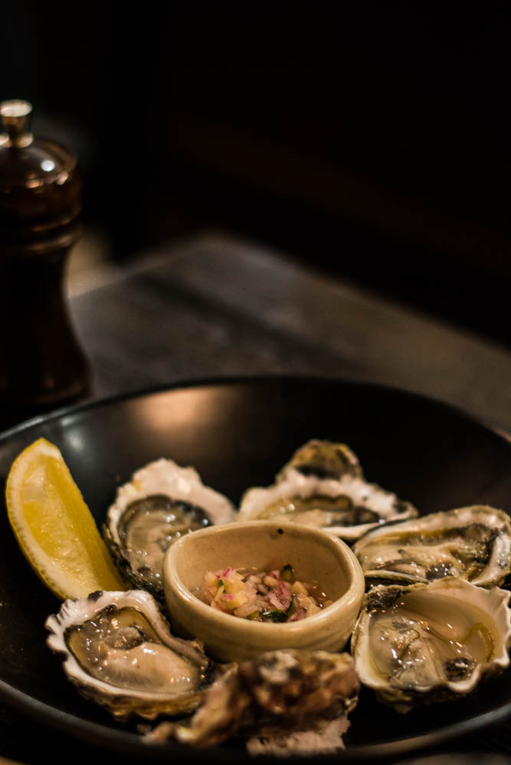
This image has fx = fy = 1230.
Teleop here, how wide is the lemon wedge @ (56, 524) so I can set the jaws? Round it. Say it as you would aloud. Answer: Three centimetres
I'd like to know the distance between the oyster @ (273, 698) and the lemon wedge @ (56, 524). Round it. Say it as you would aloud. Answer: Fourteen centimetres
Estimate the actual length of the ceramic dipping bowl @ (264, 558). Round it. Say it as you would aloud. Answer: Seven centimetres
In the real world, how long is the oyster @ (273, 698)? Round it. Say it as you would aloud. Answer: Seven centimetres
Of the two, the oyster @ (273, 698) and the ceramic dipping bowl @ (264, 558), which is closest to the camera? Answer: The oyster
